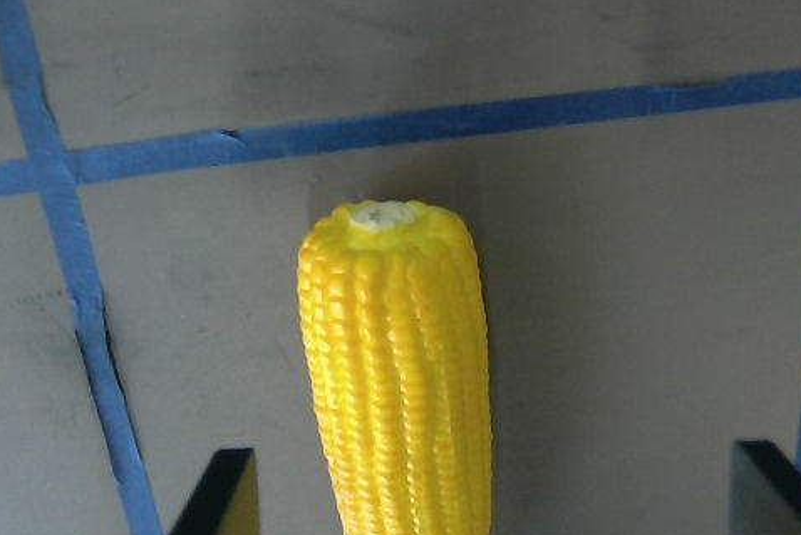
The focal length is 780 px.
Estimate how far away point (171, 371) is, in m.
0.249
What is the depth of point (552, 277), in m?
0.253
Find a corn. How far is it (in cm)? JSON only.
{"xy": [391, 289], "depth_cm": 19.9}
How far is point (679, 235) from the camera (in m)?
0.253
